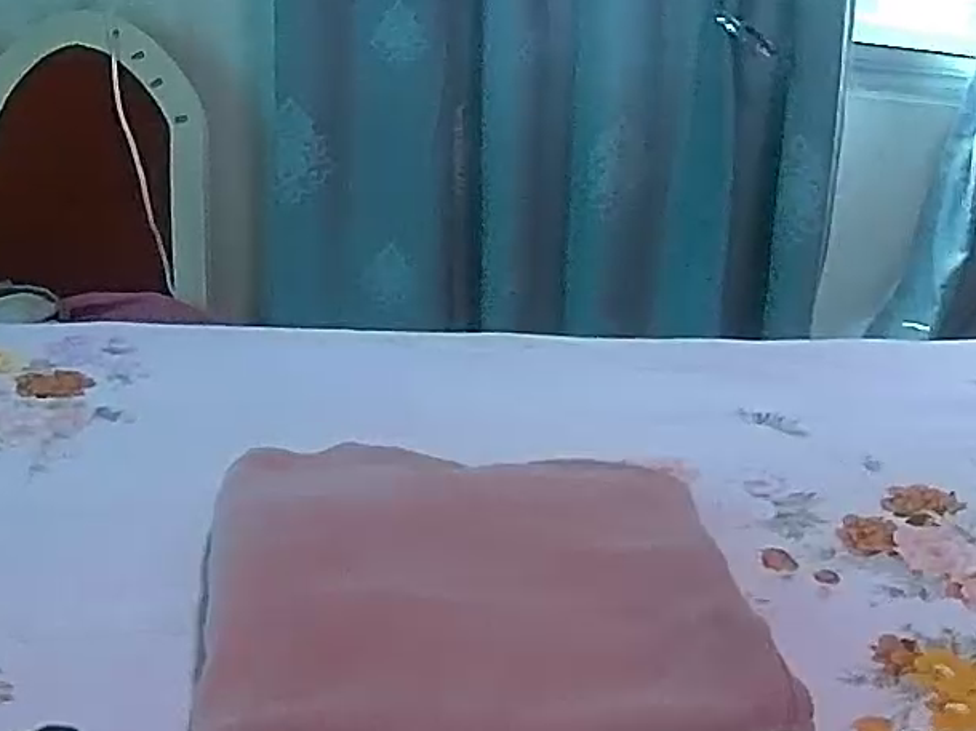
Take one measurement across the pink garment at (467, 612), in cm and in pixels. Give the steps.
True span ≈ 23.8 cm
Opposite edges: (203, 626), (743, 598)
Apparent span = √((743 - 203)² + (626 - 598)²) = 541 px
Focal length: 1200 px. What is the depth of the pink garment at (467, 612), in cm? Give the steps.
Distance = focal length × true span / apparent span = 1200 × 23.8 / 541 = 52.8 cm
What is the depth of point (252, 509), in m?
0.612
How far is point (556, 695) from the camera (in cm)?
47.3
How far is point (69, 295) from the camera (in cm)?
177.2
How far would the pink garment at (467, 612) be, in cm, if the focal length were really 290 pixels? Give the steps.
Distance = focal length × true span / apparent span = 290 × 23.8 / 541 = 12.8 cm
